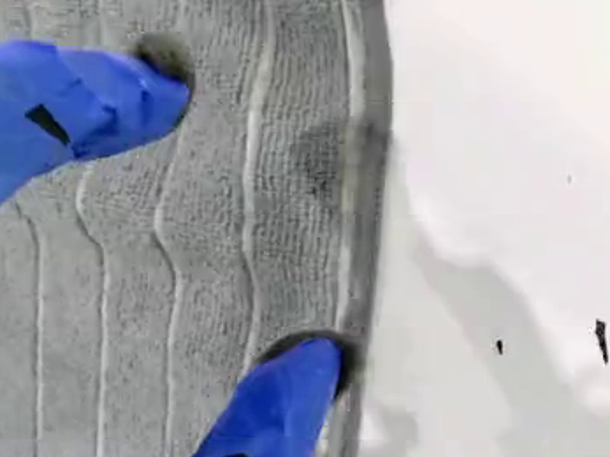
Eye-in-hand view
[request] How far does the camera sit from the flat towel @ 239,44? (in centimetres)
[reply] around 18.7 centimetres
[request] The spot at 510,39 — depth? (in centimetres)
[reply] around 15.9 centimetres
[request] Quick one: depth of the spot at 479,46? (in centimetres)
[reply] around 16.2 centimetres
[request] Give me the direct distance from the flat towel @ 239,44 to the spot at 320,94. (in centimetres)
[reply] around 2.3 centimetres
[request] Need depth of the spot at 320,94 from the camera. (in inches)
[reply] around 7.0 inches
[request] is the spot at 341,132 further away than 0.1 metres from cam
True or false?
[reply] true
